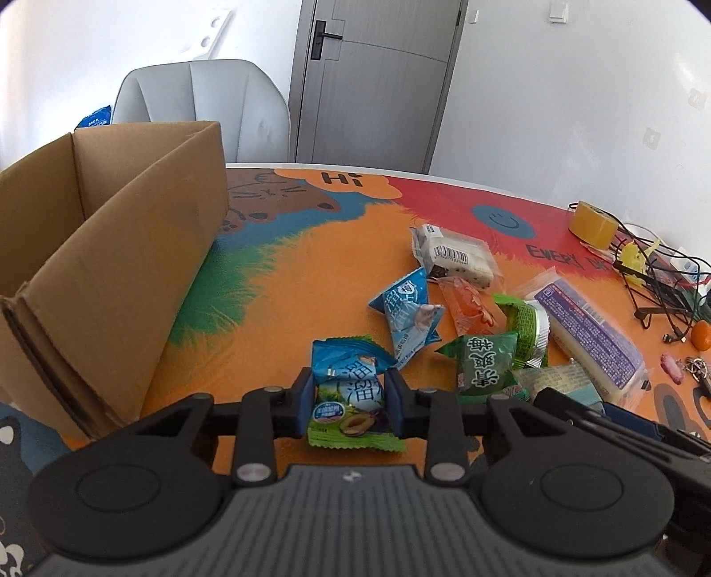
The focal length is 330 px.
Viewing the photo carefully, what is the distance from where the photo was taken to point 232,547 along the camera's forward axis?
0.127 ft

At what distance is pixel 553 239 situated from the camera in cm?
39.6

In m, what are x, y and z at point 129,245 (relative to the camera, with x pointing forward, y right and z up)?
(0.109, -0.088, 0.021)

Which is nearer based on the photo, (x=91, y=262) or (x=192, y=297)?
(x=91, y=262)

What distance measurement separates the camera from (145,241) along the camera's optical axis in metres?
0.122

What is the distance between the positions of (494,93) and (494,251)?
4.345 feet

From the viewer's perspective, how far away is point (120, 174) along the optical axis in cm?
21.5

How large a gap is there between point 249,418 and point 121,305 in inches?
2.85

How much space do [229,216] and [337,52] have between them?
1.631m

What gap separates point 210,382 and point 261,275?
99mm

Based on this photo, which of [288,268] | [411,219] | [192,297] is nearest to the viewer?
[192,297]

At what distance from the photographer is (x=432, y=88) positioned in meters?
1.584

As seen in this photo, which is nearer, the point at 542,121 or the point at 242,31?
the point at 542,121

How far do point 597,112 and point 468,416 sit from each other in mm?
1097

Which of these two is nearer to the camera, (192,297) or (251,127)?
(192,297)

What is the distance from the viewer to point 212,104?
69.3 centimetres

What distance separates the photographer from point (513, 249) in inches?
13.41

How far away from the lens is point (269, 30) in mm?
1247

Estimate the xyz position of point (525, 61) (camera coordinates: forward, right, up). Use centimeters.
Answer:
(93.8, 69.9, 95.2)

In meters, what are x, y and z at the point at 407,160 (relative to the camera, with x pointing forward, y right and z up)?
(1.883, 0.345, 0.840)

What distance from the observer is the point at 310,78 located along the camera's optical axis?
147.1 centimetres

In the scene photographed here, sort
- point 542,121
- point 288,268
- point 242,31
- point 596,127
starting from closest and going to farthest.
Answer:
point 288,268
point 596,127
point 542,121
point 242,31
